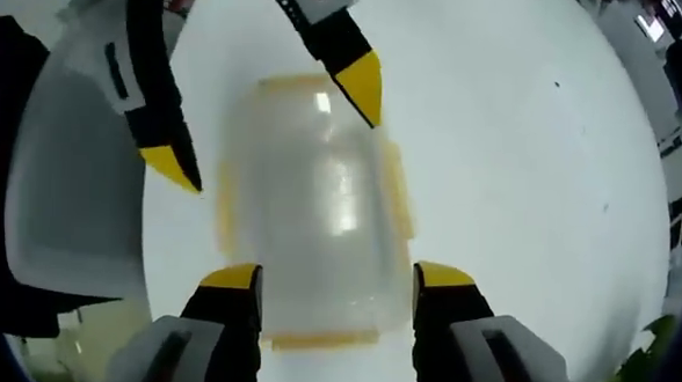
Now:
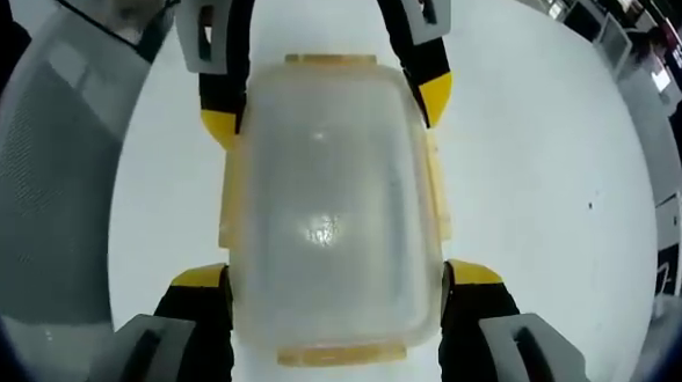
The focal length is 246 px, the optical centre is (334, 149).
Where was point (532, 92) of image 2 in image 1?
[483, 6]
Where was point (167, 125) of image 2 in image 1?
[206, 44]
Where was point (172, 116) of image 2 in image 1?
[209, 39]
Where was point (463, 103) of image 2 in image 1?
[416, 10]
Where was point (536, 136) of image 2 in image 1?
[486, 30]
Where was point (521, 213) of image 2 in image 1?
[476, 73]
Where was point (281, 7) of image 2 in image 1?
out of view
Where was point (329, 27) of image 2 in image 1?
out of view
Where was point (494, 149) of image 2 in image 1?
[444, 34]
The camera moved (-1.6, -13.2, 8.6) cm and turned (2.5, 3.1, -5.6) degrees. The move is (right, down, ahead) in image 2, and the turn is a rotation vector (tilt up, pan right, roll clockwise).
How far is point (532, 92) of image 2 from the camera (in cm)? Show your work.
In image 1: (483, 6)
Lens distortion: too large to triangulate
Estimated depth ≈ 26.3 cm
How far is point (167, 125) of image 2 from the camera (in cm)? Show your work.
In image 1: (206, 44)
Lens distortion: too large to triangulate
Estimated depth ≈ 20.7 cm
